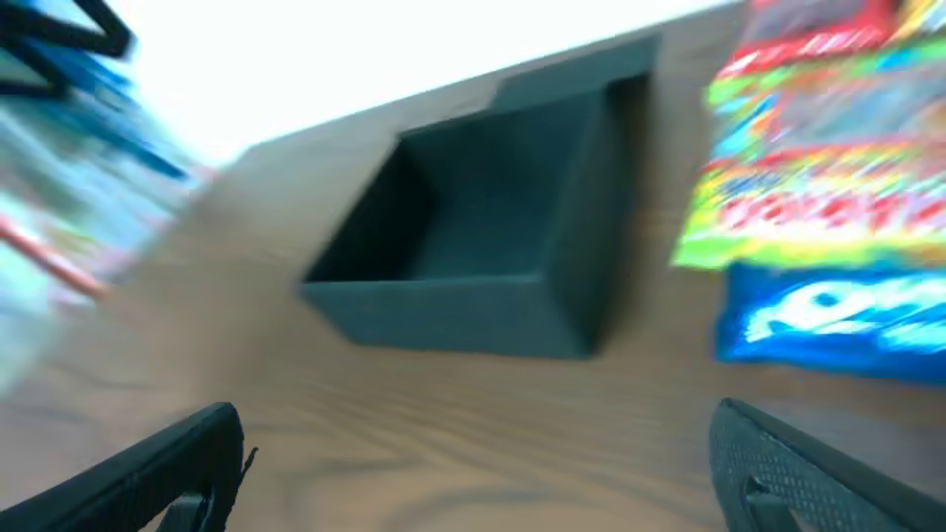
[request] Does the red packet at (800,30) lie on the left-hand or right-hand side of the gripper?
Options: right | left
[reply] right
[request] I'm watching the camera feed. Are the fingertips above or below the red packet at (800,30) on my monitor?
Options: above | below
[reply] below
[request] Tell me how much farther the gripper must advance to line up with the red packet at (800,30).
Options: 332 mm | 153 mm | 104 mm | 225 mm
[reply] 332 mm
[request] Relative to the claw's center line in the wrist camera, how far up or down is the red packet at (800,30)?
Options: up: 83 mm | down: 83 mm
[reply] up: 83 mm
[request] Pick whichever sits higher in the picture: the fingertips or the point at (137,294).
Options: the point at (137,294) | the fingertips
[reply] the point at (137,294)
